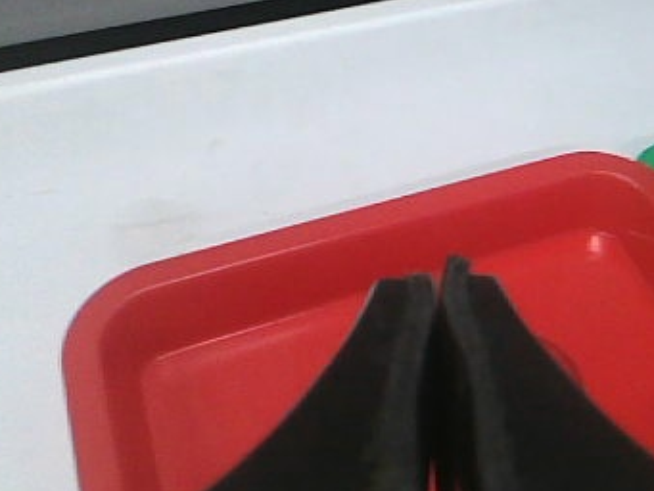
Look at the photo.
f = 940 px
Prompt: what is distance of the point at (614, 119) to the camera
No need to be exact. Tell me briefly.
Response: Maybe 476 mm.

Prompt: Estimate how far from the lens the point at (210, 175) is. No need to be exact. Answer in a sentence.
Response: I'd estimate 462 mm.

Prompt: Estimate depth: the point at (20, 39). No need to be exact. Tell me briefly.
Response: Depth: 512 mm.

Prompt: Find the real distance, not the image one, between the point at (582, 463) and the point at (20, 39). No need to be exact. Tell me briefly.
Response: Roughly 489 mm.

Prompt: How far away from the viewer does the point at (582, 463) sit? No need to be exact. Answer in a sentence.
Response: I'd estimate 77 mm.

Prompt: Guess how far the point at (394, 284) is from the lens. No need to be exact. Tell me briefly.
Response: About 121 mm.

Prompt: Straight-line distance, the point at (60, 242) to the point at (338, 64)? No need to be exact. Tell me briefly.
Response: Around 171 mm.

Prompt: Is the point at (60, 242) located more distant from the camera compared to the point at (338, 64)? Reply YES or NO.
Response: NO.

